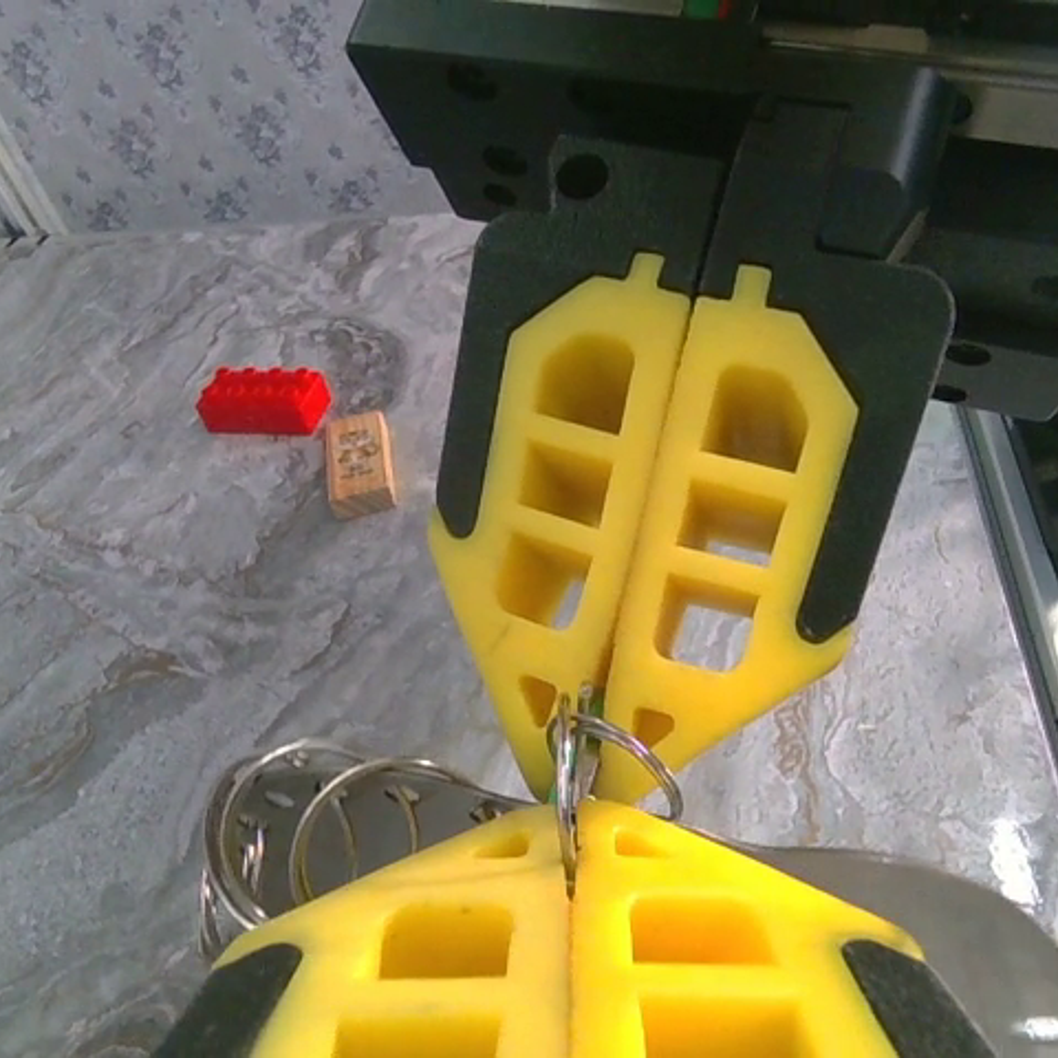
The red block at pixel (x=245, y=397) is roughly 3.4 centimeters across.
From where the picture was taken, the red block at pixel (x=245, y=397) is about 45.9 centimeters away.
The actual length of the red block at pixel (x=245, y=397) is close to 6.9 centimeters.
